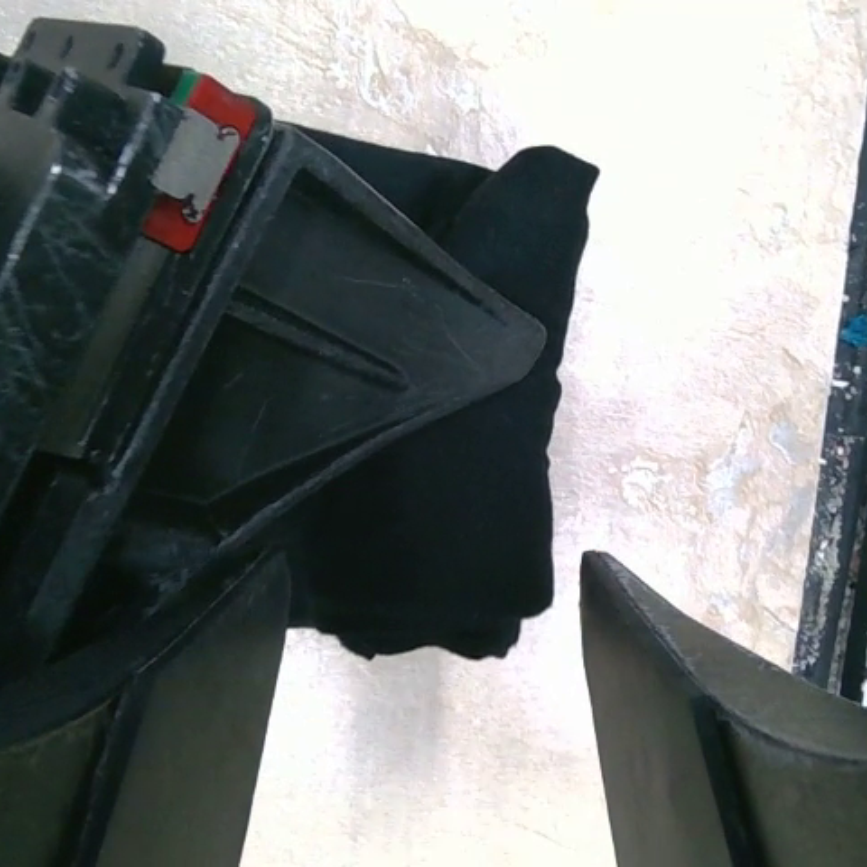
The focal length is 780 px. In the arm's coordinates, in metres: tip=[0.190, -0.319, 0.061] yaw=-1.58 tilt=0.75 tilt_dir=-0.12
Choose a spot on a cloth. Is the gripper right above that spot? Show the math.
Cloth: at (419, 550)
Going straight down, the gripper lands at: (424, 535)
Offset right in the picture ≈ -0.001 m
Offset up in the picture ≈ -0.003 m
Picture right, in the arm's axes = (cos(yaw), sin(yaw)) = (cos(-1.58), sin(-1.58)) = (-0.009, -1.000)
Picture up, in the arm's axes = (-sin(yaw), cos(yaw)) = (1.000, -0.009)
Move = offset right · picture right + offset up · picture up = -0.001 · (-0.009, -1.000) + (-0.003) · (1.000, -0.009) = (-0.003, 0.001) m
Target = tip + move = (0.190, -0.319) + (-0.003, 0.001) = (0.187, -0.318) m
Length of the move = √((-0.003)² + 0.001²) = 0.003 m
Lined up (within 0.02 m)? 0.003 < 0.02, so yes
